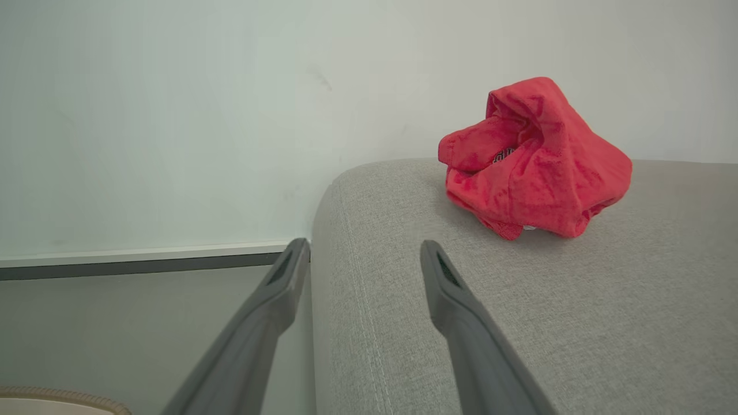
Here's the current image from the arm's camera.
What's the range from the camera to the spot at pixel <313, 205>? 63.3 cm
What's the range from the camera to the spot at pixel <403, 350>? 20.1 cm
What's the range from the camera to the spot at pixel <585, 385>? 16.2 cm
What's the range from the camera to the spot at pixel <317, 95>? 50.1 cm
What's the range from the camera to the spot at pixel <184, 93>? 46.2 cm
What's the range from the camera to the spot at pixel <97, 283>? 62.1 cm
